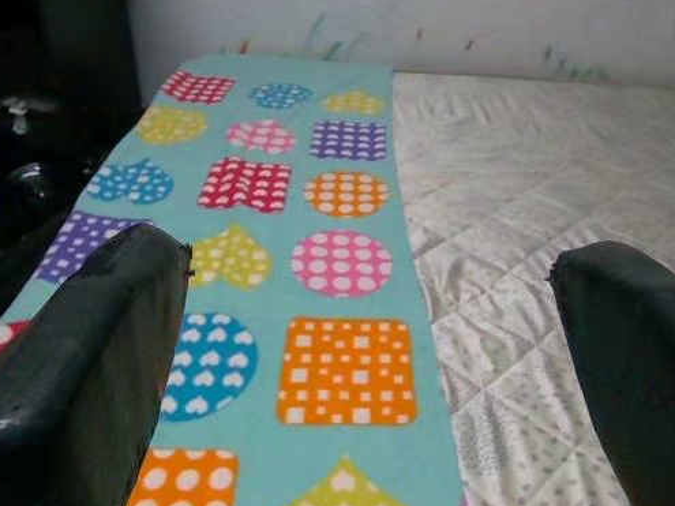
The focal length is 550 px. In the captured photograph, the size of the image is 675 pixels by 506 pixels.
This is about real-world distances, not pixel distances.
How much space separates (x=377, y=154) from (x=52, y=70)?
1.945 feet

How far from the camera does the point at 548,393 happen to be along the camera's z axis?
557mm

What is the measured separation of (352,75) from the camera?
47.42 inches

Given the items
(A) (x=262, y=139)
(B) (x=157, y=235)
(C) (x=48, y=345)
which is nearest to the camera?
(C) (x=48, y=345)

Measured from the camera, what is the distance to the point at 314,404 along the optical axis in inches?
21.07

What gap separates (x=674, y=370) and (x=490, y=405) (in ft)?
1.65

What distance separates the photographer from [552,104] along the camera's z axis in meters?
1.16

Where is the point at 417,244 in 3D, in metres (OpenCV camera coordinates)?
(0.108, -0.011, 0.749)

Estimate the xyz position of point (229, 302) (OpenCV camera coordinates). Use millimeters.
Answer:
(-124, 57, 640)

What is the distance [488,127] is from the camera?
3.452ft

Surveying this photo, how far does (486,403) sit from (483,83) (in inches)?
34.83

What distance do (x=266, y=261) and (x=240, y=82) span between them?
1.872 ft

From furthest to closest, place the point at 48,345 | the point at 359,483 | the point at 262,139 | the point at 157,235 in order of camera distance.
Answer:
the point at 262,139
the point at 359,483
the point at 157,235
the point at 48,345

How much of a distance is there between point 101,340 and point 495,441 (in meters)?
0.51

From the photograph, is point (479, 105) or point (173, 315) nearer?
point (173, 315)

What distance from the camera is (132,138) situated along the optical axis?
91.5 centimetres

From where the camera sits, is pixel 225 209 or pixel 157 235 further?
pixel 225 209

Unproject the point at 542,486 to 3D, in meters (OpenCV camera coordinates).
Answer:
(0.172, 0.196, 0.479)

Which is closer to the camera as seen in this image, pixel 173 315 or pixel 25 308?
pixel 173 315

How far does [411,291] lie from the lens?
2.207 ft

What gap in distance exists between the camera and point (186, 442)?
0.49 metres

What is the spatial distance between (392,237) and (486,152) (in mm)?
328

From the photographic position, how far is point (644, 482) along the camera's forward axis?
0.08 m
